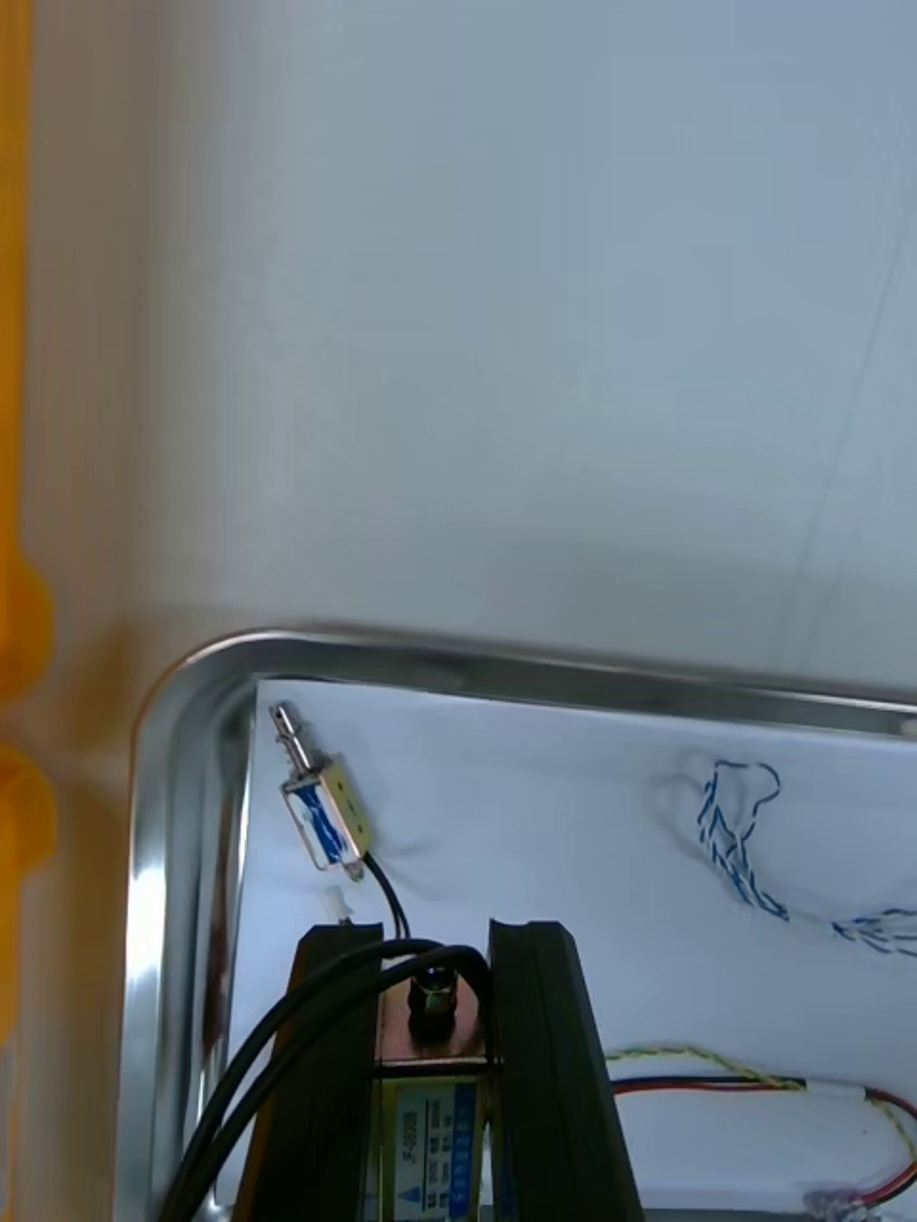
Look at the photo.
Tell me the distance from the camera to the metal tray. ~20 cm.
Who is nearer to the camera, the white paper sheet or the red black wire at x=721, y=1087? The white paper sheet.
